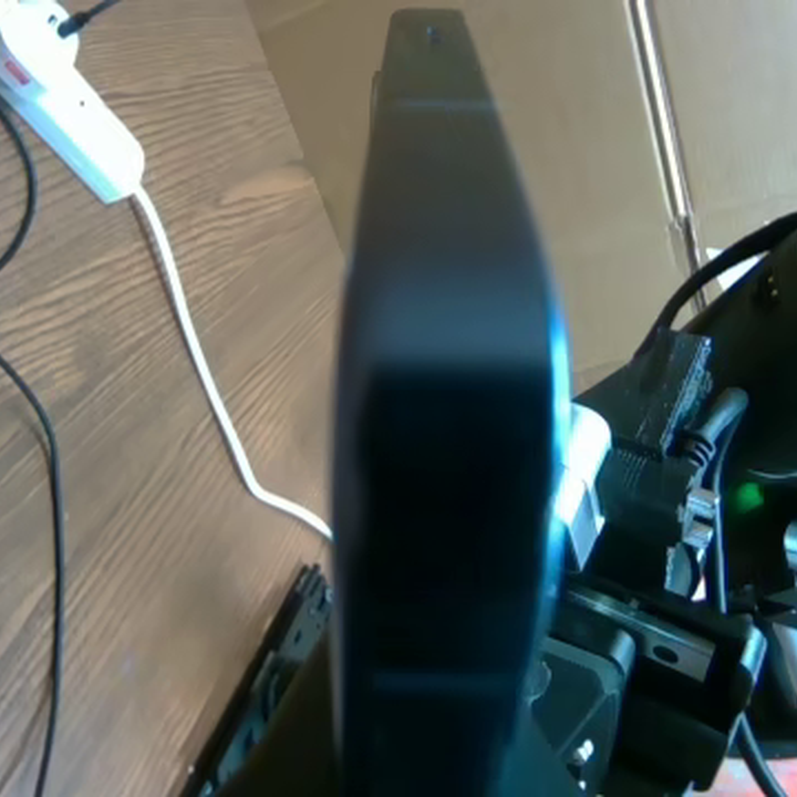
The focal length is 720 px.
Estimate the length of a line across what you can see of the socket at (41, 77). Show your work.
Real size: about 6.9 cm
Opposite edges: (11, 108), (78, 41)
Size in pixels = sqrt((78 - 11)^2 + (108 - 41)^2) = 95 px
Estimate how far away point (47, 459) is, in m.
0.493
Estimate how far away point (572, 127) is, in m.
0.854
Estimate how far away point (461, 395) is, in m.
0.045
